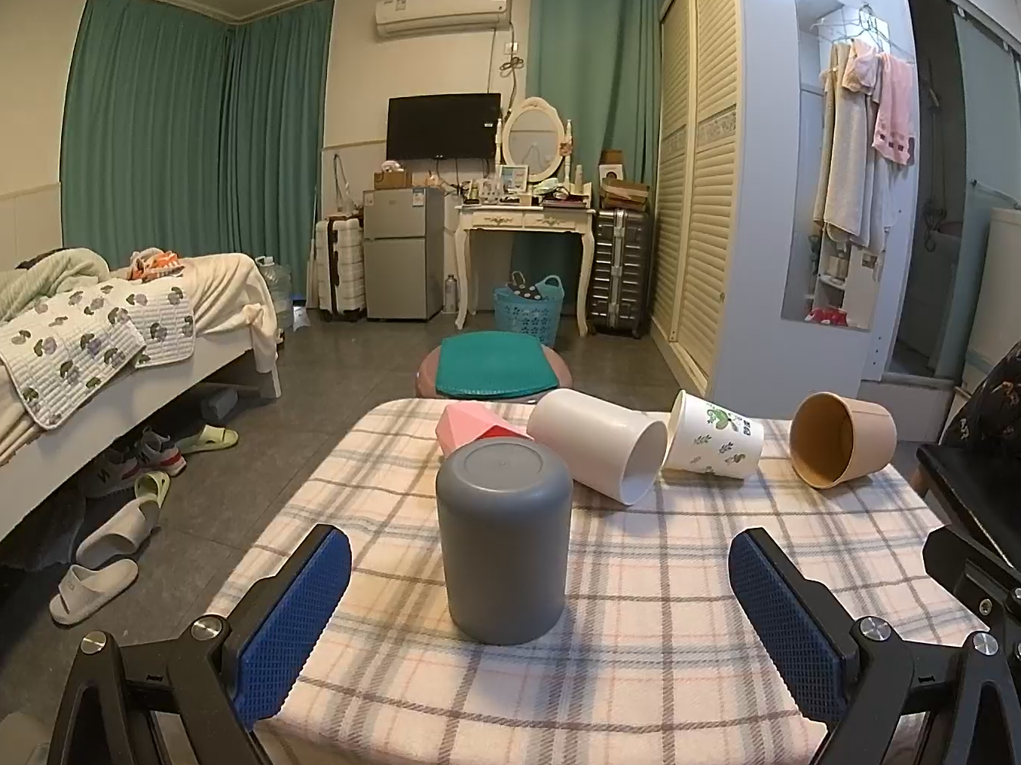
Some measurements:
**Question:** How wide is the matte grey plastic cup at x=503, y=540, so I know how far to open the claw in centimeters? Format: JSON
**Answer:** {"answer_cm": 6.5}

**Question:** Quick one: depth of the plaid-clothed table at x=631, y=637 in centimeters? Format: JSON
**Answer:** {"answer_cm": 24.3}

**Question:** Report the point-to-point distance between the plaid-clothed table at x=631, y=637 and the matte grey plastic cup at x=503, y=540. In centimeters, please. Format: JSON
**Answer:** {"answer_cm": 10.7}

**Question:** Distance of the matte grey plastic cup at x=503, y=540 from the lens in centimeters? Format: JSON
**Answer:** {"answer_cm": 20.9}

